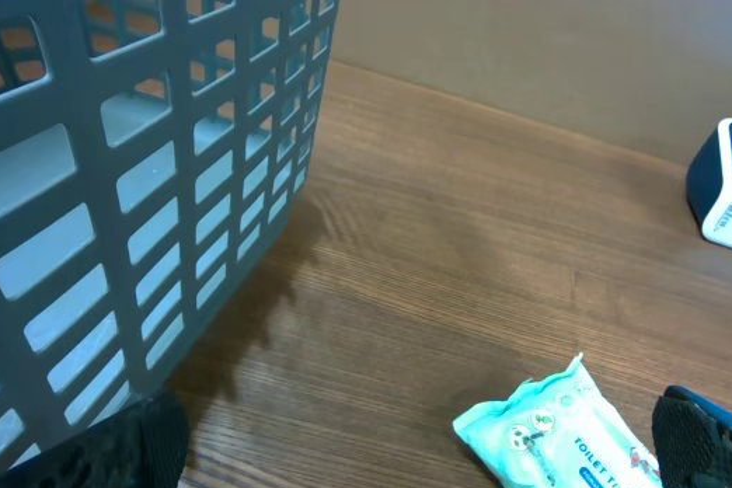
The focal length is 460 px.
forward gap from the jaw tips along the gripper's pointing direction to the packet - 0.09m.
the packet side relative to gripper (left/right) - Right.
